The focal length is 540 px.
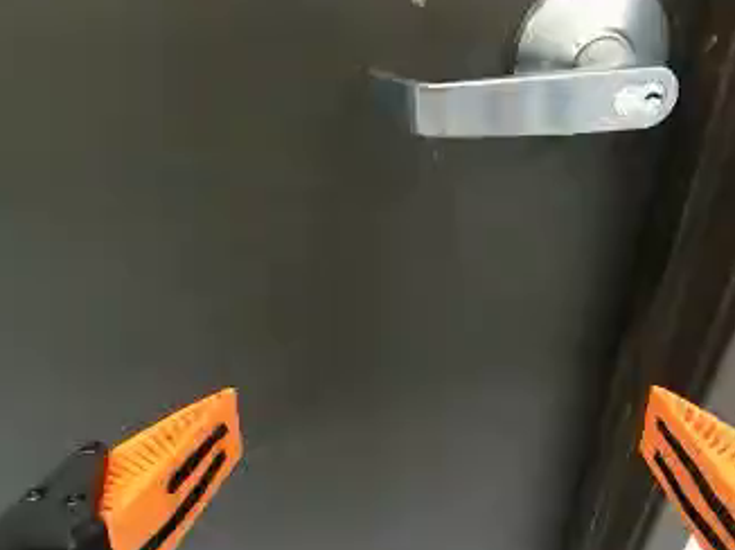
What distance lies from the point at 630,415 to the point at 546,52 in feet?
0.892

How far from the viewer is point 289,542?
1.602ft

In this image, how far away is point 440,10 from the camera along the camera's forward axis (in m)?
0.266

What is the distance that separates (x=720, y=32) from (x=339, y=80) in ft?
0.646

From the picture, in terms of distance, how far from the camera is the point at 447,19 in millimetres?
268

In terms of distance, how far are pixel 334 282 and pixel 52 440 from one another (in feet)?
0.775

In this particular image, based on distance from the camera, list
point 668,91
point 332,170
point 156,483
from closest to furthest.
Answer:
point 156,483 < point 668,91 < point 332,170

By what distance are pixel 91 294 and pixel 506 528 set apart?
1.362 ft

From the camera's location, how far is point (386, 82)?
25.7 cm

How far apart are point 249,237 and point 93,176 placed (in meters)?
0.084

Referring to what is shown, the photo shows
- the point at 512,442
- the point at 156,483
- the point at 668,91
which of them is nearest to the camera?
the point at 156,483

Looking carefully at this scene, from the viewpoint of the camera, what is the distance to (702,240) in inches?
11.46

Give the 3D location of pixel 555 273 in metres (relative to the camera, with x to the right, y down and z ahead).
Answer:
(0.128, -0.001, 0.352)

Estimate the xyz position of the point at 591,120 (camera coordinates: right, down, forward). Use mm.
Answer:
(99, -68, 228)

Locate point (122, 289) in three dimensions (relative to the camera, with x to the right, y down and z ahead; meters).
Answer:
(-0.145, 0.009, 0.341)

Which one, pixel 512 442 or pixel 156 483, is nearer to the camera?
pixel 156 483

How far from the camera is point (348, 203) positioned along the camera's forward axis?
317 mm

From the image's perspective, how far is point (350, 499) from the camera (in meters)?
0.463

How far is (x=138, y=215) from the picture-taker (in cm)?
31.6

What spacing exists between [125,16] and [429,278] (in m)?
0.212

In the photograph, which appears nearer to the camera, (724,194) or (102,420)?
(724,194)

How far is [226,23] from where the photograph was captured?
26.7 cm

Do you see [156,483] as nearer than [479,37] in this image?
Yes
